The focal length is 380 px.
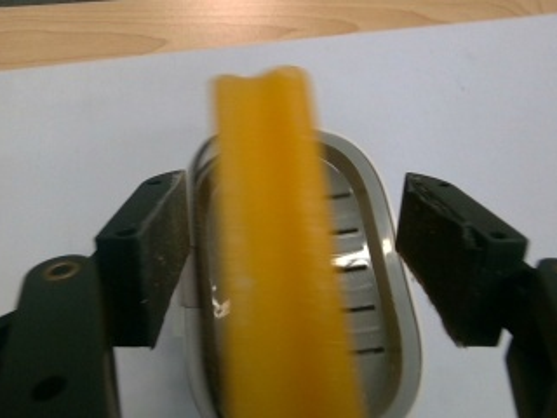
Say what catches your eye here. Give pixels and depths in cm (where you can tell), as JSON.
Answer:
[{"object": "orange sponge-like slab", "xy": [279, 262]}, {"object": "white oval holder", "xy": [389, 288], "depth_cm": 14.4}]

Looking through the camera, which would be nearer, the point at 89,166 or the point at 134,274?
the point at 134,274

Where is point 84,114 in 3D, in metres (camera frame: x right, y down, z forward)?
(-0.105, -0.051, 0.201)

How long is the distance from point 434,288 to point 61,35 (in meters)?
0.261

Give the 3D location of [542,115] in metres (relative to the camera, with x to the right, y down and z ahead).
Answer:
(0.180, -0.064, 0.261)

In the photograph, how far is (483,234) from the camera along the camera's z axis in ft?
0.249

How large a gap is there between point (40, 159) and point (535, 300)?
0.210 m

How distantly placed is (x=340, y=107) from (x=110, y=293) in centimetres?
19.0

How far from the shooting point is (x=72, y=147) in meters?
0.193

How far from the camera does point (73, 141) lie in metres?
0.195

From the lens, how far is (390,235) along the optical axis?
0.149 metres

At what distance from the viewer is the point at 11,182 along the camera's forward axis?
0.598ft

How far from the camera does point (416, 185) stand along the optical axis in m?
0.101

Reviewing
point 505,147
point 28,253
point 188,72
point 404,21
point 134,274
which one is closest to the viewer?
point 134,274

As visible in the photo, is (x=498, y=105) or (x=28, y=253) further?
(x=498, y=105)

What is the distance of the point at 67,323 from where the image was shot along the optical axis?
0.059m

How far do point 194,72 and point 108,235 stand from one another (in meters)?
0.173

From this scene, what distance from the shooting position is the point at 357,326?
0.149 metres
